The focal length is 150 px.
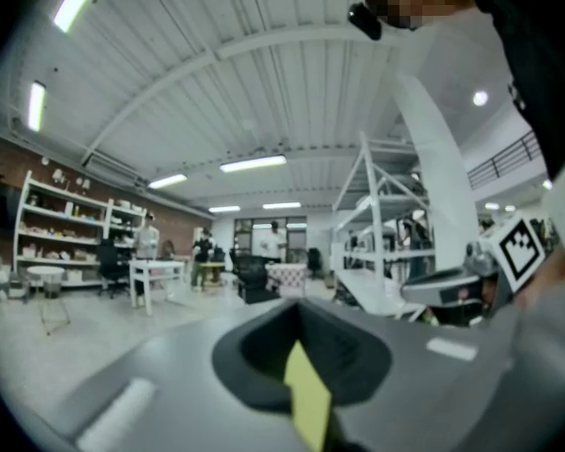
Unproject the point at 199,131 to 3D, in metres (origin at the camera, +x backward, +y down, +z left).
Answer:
(-2.000, -1.489, 1.332)

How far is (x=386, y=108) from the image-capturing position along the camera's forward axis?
4.572ft

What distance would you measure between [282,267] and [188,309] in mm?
1770

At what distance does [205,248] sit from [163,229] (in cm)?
221.9

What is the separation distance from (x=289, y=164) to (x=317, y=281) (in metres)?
3.499

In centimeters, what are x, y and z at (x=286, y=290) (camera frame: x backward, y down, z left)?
(-333.9, 152.7, -9.0)

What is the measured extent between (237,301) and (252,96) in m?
3.396

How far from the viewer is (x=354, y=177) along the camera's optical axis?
1489 millimetres

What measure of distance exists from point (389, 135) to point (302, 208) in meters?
3.449

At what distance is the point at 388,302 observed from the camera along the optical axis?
90.7 centimetres

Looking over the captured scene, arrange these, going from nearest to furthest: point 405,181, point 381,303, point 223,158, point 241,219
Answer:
point 381,303 < point 405,181 < point 223,158 < point 241,219

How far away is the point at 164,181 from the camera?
2856mm

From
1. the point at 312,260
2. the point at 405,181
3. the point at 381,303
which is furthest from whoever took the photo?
the point at 312,260

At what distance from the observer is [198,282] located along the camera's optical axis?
3.327 m

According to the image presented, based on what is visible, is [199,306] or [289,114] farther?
[199,306]

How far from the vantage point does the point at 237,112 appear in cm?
172.1

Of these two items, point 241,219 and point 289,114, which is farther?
point 241,219

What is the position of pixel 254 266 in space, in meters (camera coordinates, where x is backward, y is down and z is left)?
(-2.264, 0.622, 0.441)

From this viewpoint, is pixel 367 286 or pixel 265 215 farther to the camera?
pixel 265 215

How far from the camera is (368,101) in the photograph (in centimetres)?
137.4

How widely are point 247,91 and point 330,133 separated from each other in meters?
1.357

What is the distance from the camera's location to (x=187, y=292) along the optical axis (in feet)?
9.864

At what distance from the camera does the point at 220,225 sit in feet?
17.430
